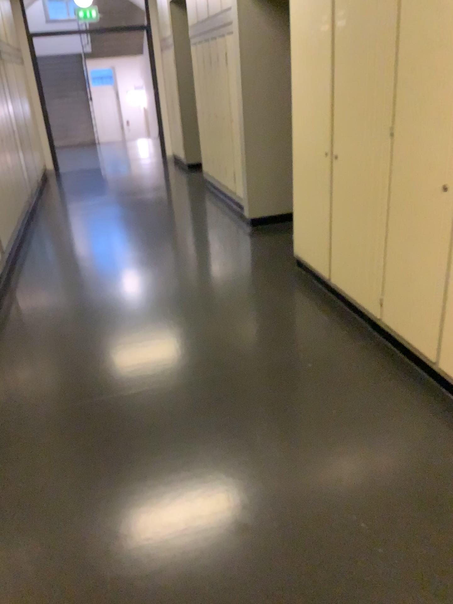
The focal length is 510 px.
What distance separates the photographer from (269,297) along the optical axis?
352cm

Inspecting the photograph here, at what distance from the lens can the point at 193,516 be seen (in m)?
1.82

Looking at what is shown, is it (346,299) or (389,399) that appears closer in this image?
(389,399)

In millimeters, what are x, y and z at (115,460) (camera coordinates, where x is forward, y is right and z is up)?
(2111, -459, -688)

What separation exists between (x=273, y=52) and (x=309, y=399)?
3.47m

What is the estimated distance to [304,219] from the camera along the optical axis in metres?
3.59

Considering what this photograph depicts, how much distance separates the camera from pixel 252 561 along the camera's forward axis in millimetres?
1634

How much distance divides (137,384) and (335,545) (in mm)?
1311

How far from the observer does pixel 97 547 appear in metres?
1.72

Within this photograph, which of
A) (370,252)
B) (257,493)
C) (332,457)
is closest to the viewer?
(257,493)

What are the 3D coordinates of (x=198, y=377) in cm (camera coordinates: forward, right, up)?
(264, -14, -43)

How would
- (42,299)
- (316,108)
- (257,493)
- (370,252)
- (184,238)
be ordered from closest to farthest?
(257,493), (370,252), (316,108), (42,299), (184,238)

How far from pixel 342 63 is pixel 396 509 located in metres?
2.21

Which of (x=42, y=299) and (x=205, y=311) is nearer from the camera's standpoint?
(x=205, y=311)

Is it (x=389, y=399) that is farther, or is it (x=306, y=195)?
(x=306, y=195)

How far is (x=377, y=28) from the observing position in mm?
2352

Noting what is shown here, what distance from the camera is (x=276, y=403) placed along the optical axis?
7.86 feet

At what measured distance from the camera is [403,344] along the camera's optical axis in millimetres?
2562

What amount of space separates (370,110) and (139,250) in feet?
8.64

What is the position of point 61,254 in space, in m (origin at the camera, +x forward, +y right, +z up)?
(4.64, -1.51, 0.37)

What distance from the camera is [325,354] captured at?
9.06 ft

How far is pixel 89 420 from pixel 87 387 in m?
0.29

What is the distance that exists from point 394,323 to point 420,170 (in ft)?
2.65
